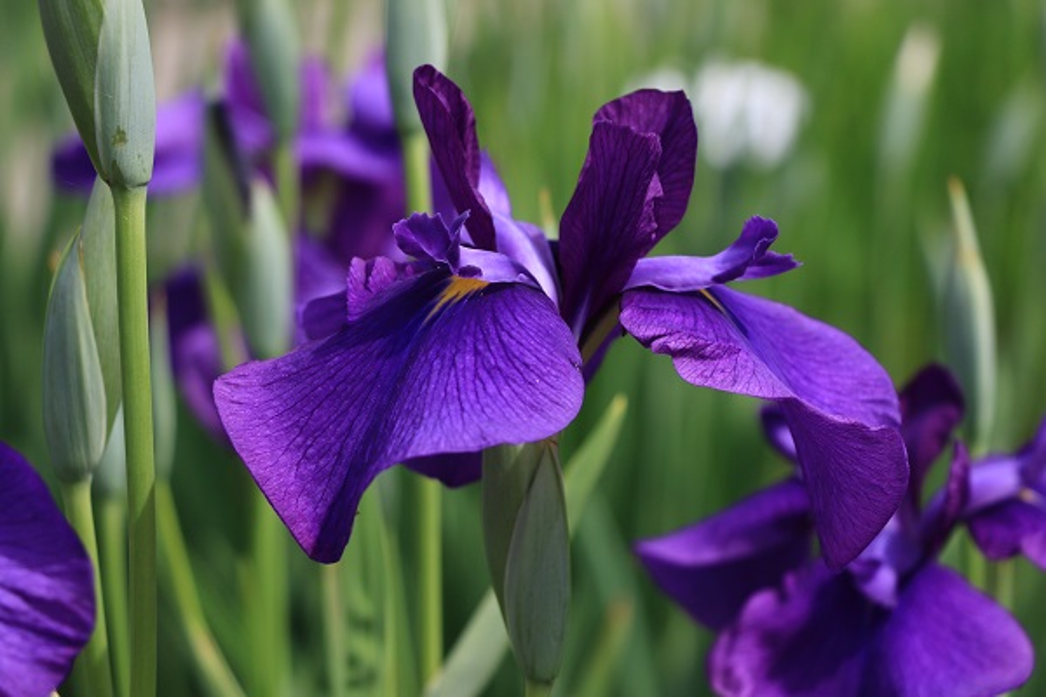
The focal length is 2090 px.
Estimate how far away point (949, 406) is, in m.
0.455
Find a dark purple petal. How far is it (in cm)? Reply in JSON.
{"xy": [400, 396], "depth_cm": 35.3}
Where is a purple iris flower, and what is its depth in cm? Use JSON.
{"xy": [539, 328], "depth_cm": 36.4}
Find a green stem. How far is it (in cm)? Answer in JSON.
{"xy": [422, 487], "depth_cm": 44.6}
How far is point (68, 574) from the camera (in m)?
0.342
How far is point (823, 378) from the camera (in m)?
0.393
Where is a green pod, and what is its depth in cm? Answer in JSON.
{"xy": [971, 323], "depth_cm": 47.0}
